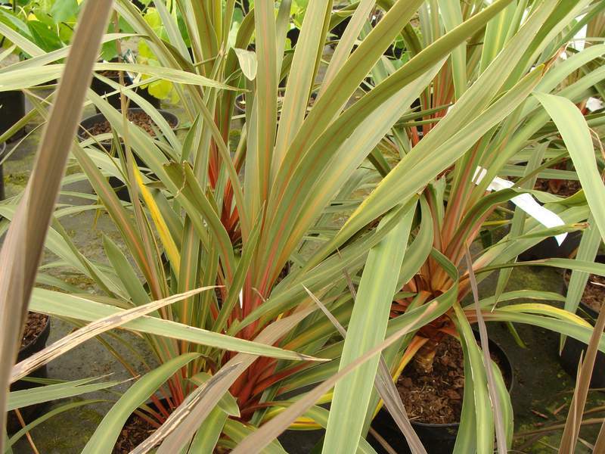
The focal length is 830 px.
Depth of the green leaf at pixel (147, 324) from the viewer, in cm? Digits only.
93.9
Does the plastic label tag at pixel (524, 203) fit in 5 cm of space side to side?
Yep.
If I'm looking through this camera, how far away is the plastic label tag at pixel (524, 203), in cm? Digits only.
111.9
